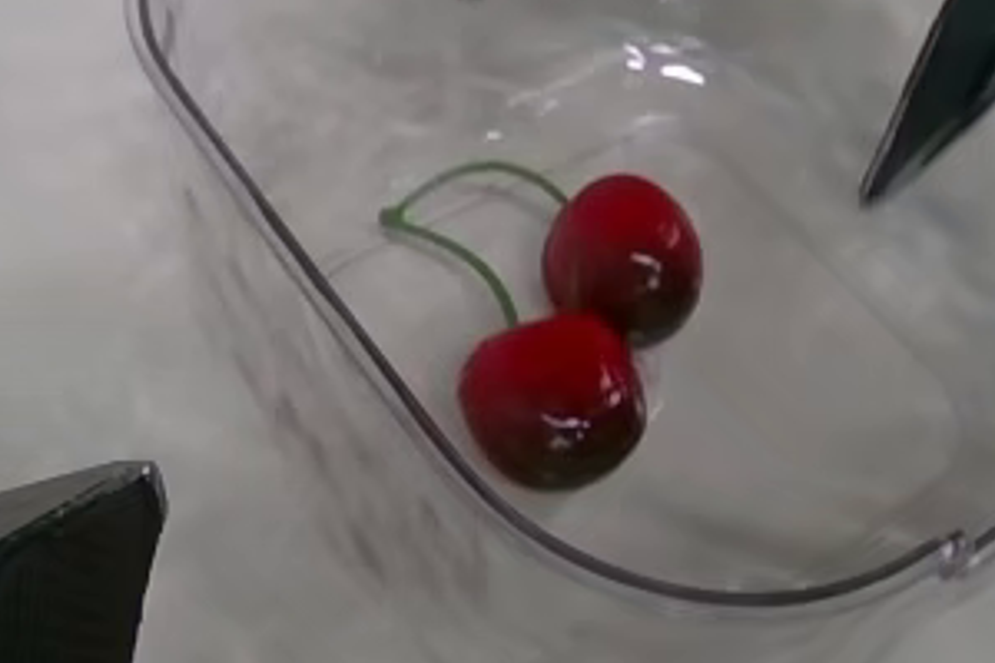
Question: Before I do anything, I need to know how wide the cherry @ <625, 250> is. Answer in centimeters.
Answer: about 3.0 cm

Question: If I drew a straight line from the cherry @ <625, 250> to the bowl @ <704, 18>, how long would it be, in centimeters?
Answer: about 9.5 cm

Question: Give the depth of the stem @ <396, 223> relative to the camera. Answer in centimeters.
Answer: about 26.3 cm

